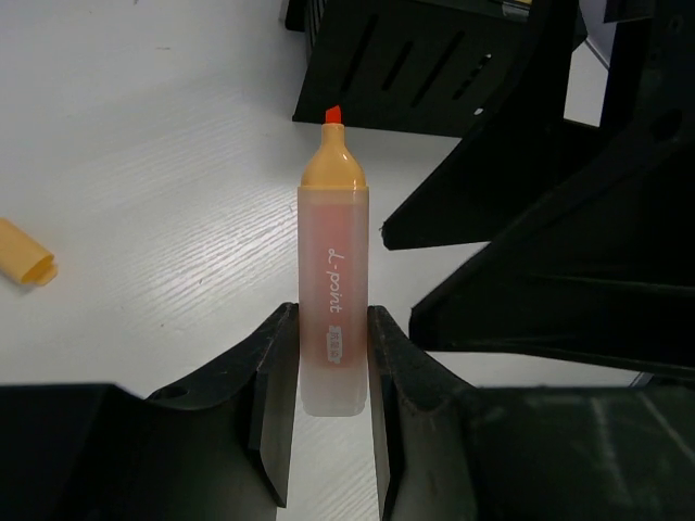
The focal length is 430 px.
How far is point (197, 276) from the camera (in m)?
0.29
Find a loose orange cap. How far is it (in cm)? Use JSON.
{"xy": [25, 251], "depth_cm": 24.4}
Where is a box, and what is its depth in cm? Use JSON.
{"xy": [413, 65], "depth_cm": 30.3}
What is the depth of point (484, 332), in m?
0.12
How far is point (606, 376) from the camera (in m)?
0.37
